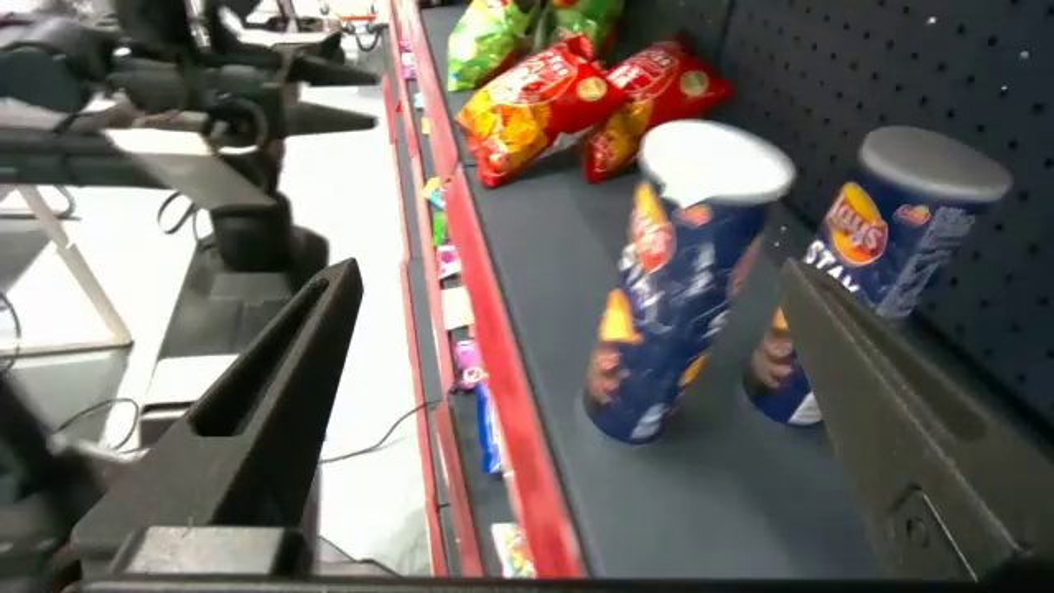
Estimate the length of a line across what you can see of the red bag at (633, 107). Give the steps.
Real size ~ 16.9 cm
Edge pixels: (585, 140), (701, 62)
Size in pixels = sqrt((701 - 585)**2 + (140 - 62)**2) = 140 px
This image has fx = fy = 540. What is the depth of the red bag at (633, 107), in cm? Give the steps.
Distance from the camera = focal length * real size / size in pixels = 540 * 16.9 / 140 = 65.2 cm
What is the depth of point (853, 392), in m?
0.10
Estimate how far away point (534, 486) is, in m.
0.36
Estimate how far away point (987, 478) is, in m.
0.07
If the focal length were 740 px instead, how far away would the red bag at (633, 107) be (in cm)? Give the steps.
Distance from the camera = focal length * real size / size in pixels = 740 * 16.9 / 140 = 89.3 cm
